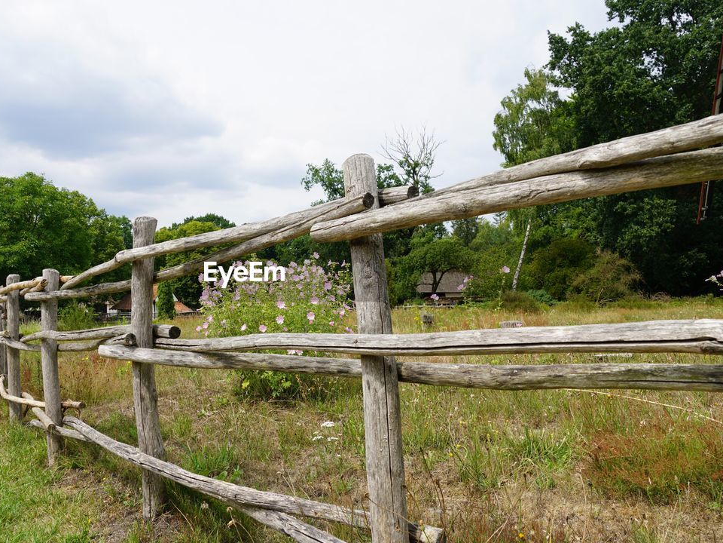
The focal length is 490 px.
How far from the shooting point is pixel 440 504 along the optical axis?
336 centimetres

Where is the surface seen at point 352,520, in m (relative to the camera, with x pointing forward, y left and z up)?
(2.55, 0.05, -1.30)

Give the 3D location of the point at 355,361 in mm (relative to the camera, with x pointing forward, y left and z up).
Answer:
(2803, 37, -516)

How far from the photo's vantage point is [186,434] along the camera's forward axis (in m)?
4.95

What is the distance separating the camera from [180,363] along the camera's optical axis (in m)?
3.37

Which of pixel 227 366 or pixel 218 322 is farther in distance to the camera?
pixel 218 322

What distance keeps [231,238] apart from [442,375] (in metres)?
1.61

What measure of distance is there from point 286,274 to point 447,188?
5.46 metres

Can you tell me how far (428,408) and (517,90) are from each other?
2804cm

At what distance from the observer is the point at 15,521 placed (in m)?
3.68

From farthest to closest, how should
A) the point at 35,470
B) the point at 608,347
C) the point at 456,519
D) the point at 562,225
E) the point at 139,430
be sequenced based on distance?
the point at 562,225 > the point at 35,470 > the point at 139,430 > the point at 456,519 > the point at 608,347

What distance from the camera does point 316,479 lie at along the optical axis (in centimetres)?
392

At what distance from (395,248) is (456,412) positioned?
36.3m

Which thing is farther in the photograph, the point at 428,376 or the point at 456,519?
the point at 456,519

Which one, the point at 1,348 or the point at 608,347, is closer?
the point at 608,347

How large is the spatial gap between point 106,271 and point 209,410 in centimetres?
231

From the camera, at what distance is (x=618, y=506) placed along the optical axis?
3161mm

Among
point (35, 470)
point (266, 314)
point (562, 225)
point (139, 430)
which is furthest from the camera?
point (562, 225)

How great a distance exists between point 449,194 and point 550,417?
3205 millimetres

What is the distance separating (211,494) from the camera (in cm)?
314

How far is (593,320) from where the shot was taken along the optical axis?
409 inches

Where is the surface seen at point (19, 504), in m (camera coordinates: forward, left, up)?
(3.90, 2.86, -1.94)

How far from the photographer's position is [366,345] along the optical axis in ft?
7.72
